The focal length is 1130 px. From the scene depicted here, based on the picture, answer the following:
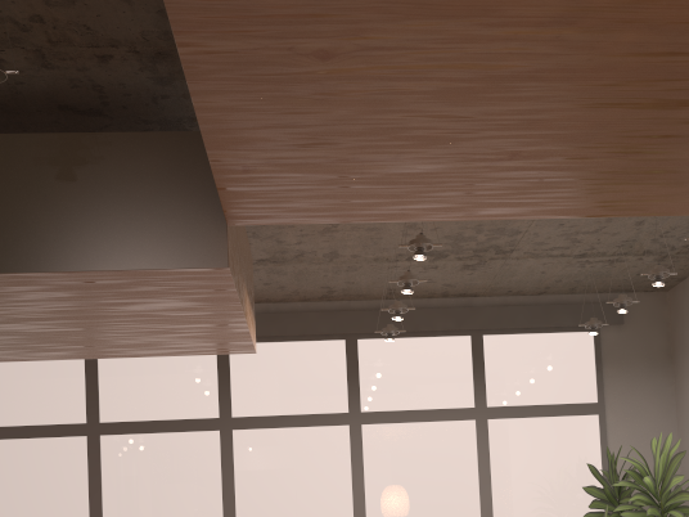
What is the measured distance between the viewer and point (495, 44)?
125 inches

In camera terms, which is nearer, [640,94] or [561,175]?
[640,94]

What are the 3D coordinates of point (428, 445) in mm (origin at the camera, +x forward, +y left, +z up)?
(8971, -666, -1482)

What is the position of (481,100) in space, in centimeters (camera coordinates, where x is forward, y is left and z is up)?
(355, -42, 47)

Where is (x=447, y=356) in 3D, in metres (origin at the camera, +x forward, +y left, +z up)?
(9.15, -0.83, -0.78)

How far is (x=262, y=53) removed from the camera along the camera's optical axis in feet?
10.5

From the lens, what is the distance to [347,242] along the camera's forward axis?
295 inches

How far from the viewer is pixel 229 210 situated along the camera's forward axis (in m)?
4.58

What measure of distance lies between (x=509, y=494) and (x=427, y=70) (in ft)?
20.2

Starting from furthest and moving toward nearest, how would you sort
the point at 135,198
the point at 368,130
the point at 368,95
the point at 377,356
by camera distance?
1. the point at 377,356
2. the point at 135,198
3. the point at 368,130
4. the point at 368,95

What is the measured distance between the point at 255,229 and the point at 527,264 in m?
2.18

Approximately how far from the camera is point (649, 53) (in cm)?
324

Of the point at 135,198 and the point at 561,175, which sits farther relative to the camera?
the point at 135,198

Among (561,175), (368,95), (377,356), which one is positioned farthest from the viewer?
(377,356)

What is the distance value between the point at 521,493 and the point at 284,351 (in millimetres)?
2210

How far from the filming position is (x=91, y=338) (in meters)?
6.18

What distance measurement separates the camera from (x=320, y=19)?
301 centimetres

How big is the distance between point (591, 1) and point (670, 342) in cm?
675

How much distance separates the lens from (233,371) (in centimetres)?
908

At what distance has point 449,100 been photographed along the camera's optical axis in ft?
11.6

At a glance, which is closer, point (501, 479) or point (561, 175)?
point (561, 175)

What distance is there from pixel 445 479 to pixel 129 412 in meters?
2.54

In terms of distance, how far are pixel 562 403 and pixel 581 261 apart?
1.43 metres
